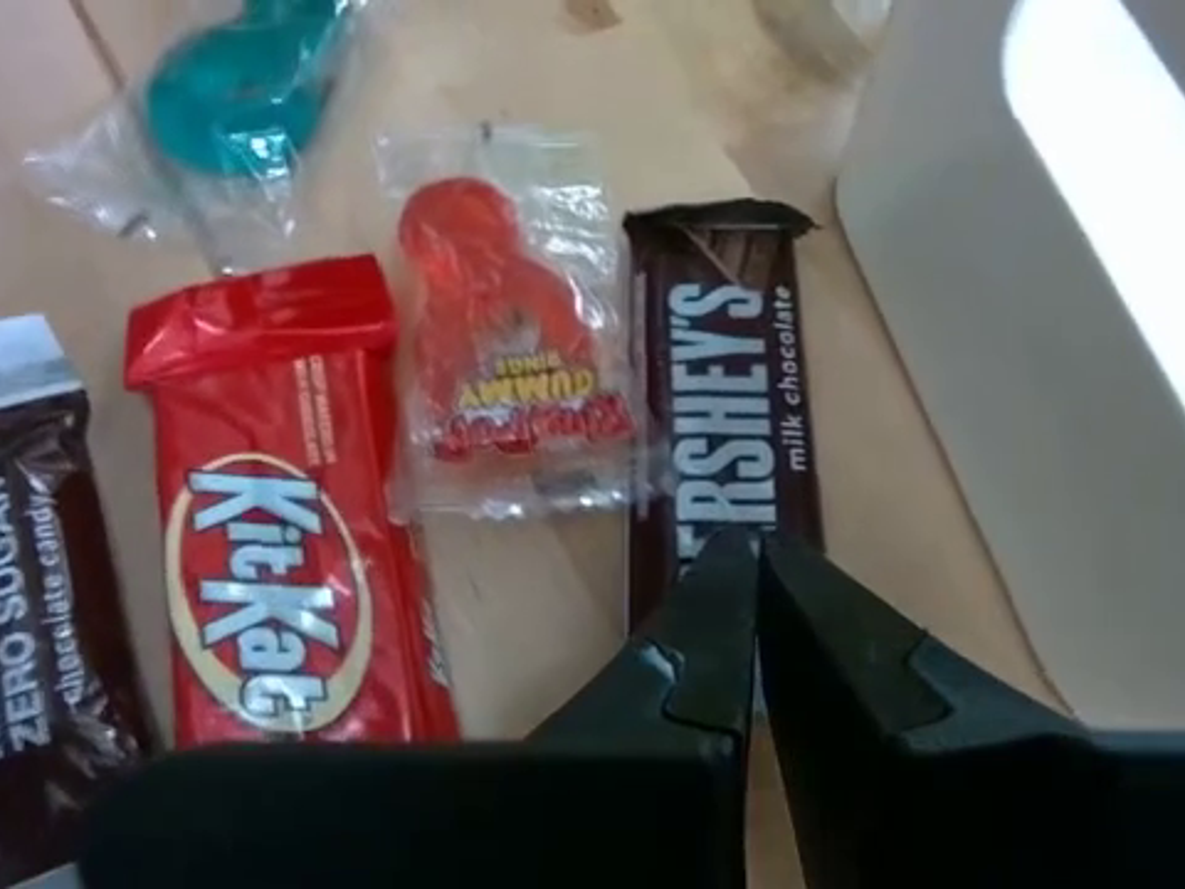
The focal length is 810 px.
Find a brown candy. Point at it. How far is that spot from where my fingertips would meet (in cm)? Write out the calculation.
Where the fingertips would meet: at (771, 578), depth ~ 10.9 cm
Brown candy: at (714, 248), depth ~ 13.3 cm
Forward = object depth - fingertip depth = 13.3 - 10.9 = 2.4 cm
Right of the fingertips ~ -0.7 cm
Down from the fingertips ~ -5.0 cm
Distance = sqrt(forward**2 + right**2 + down**2) = sqrt(2.4**2 + (-0.7)**2 + (-5.0)**2) = 5.6 cm
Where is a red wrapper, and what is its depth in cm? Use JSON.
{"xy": [260, 349], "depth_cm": 11.1}
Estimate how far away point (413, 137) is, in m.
0.141
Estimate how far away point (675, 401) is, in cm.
12.2
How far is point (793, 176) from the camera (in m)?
0.152
